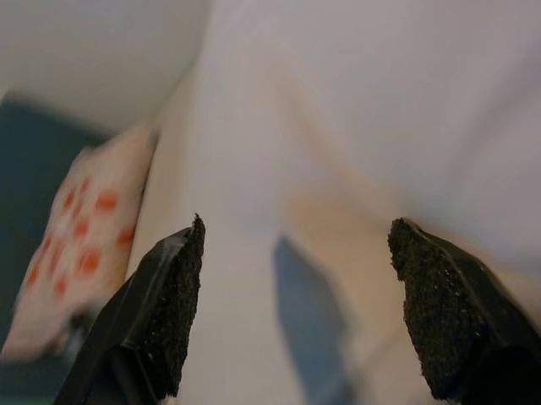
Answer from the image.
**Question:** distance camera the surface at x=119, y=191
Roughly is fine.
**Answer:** 82 cm or so.

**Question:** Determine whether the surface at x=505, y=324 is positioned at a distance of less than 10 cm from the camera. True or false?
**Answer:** true

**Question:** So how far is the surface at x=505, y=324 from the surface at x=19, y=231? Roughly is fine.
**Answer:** Straight line: 108 cm.

